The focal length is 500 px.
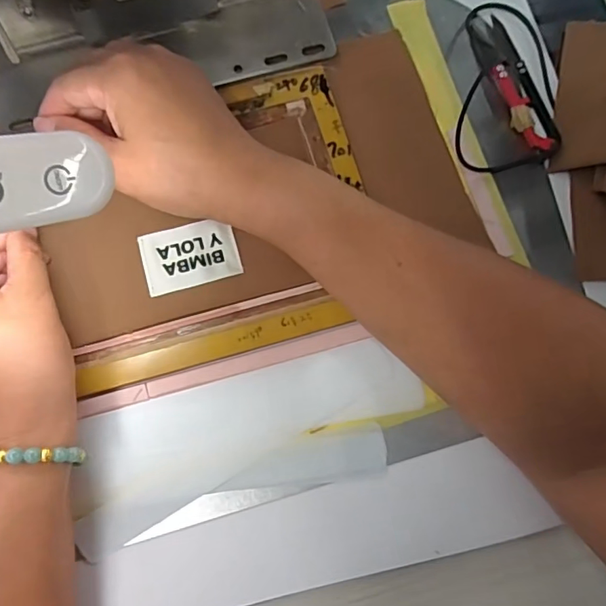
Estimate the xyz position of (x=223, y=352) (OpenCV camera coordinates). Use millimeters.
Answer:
(-47, 30, 292)

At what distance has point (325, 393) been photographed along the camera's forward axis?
290mm

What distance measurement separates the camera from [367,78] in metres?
0.345

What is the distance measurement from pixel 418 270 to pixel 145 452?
0.182 metres

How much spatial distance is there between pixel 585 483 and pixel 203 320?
0.699 feet

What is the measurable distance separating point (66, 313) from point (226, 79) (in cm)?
17.8

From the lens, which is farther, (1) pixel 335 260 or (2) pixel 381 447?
(2) pixel 381 447

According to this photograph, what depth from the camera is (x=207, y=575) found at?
0.910 ft

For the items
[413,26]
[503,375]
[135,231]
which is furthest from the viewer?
[413,26]

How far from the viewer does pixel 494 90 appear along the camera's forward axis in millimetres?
344

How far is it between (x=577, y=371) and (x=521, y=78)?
0.213 m

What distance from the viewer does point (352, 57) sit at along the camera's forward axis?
348 mm

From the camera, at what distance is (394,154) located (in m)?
0.329

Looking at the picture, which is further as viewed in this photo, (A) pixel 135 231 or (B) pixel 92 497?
(A) pixel 135 231

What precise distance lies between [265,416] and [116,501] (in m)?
0.097

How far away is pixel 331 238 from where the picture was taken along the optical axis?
0.252 metres

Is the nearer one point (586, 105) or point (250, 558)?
point (250, 558)

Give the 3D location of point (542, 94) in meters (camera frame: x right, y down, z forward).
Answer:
(0.156, -0.136, 0.347)

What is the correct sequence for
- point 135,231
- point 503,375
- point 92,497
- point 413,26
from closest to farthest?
1. point 503,375
2. point 92,497
3. point 135,231
4. point 413,26

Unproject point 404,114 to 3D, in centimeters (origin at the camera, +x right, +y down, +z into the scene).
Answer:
(6.5, -12.3, 33.8)

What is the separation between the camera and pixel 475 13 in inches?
14.30

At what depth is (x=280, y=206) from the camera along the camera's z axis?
25.2cm

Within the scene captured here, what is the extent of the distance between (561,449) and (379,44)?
0.277 m
